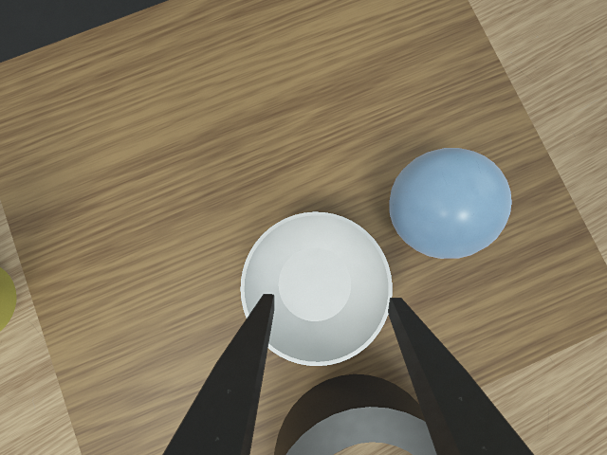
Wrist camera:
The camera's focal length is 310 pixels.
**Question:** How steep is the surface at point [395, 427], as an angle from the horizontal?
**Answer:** 0°.

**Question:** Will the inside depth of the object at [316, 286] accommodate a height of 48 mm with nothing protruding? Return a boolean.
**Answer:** False

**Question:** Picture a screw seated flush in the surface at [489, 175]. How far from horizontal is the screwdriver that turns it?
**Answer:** 66°.

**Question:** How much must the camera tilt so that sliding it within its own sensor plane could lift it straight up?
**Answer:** 84°.

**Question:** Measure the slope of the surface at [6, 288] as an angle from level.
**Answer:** 90°.

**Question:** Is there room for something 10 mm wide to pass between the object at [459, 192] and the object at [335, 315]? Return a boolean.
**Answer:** True

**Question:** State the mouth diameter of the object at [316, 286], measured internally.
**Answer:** 86 mm.

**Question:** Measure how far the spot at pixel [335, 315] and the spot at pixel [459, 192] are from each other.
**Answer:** 108 mm.

